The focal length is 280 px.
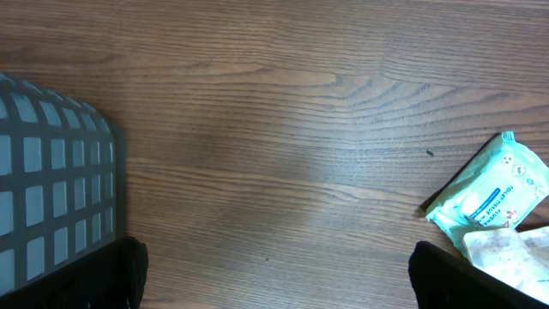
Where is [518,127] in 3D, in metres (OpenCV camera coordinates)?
(0.264, -0.030, 0.299)

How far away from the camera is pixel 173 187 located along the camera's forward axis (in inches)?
13.00

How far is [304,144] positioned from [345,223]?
10.1cm

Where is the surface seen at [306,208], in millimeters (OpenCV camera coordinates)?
(36, 61, 319)

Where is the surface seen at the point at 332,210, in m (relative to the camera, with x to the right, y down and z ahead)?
(0.065, 0.063, 0.317)

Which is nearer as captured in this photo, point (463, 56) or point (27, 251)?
point (27, 251)

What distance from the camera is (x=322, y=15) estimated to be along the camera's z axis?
31.1cm

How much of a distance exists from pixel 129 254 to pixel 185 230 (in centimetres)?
25.5

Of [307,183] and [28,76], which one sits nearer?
[307,183]

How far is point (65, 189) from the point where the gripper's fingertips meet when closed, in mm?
208

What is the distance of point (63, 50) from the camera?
0.336 m

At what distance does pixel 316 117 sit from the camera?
0.315 m

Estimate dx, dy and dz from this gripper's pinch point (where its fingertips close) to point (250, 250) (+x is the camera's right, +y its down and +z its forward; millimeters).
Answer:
(-29, 78, 230)

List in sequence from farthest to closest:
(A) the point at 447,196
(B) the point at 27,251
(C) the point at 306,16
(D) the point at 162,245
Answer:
(D) the point at 162,245
(C) the point at 306,16
(A) the point at 447,196
(B) the point at 27,251

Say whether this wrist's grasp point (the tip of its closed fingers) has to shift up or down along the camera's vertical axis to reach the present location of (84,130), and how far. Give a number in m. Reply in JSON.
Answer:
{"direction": "up", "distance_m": 0.055}

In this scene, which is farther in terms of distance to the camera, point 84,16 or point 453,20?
point 84,16

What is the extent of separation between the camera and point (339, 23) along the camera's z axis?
310 mm

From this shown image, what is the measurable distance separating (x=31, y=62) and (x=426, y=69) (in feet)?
1.537

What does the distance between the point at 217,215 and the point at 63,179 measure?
157mm

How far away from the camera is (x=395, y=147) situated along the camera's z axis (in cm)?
31.0

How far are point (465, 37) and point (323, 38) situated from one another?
15.4 cm

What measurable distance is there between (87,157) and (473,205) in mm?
374

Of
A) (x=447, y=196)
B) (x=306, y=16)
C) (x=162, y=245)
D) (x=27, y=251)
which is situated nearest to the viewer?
(x=27, y=251)

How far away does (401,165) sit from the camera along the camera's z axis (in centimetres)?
31.0

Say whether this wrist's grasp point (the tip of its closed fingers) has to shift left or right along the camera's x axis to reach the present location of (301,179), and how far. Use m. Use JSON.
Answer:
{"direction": "right", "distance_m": 0.031}

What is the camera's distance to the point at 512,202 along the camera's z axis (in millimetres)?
277

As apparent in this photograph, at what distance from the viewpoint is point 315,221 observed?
1.045ft
